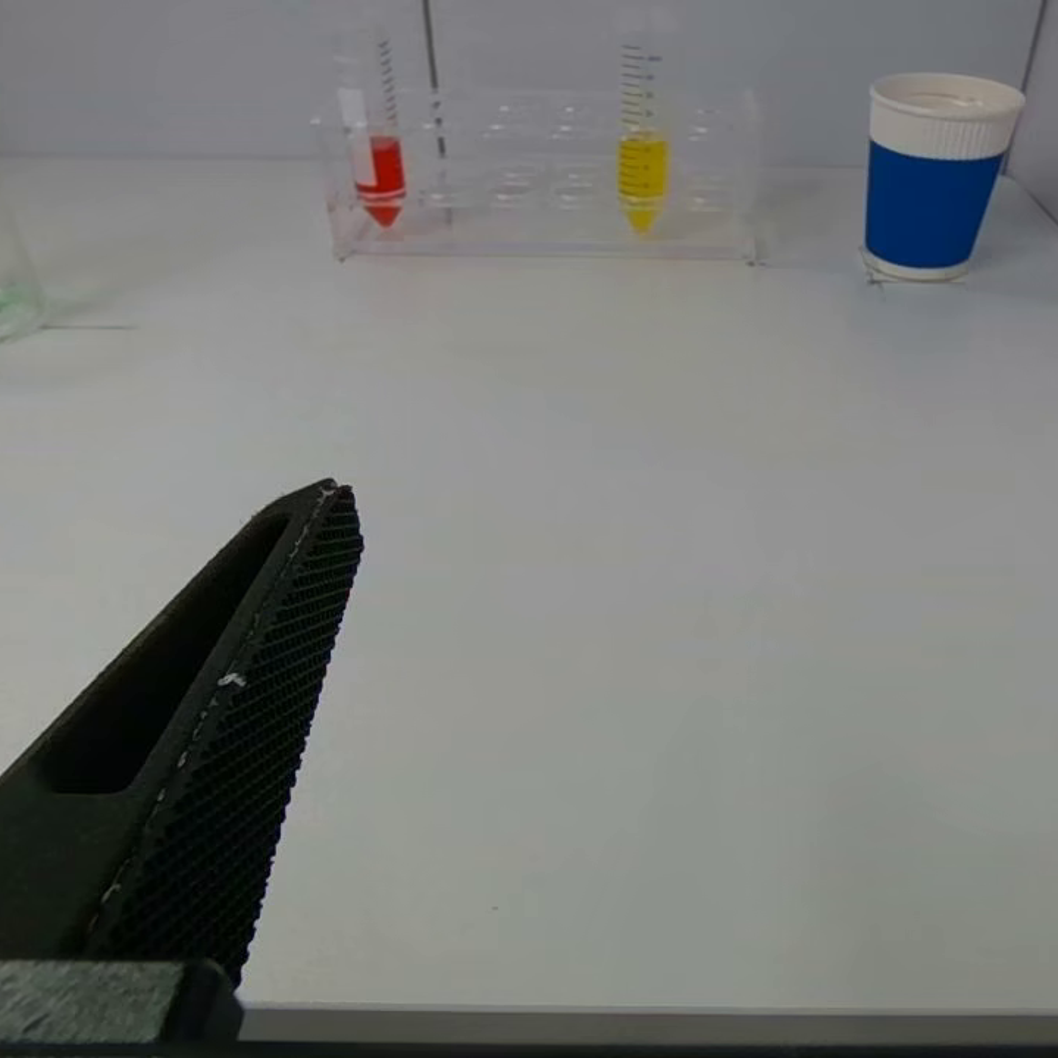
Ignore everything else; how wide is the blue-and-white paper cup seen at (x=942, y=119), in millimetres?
63 millimetres
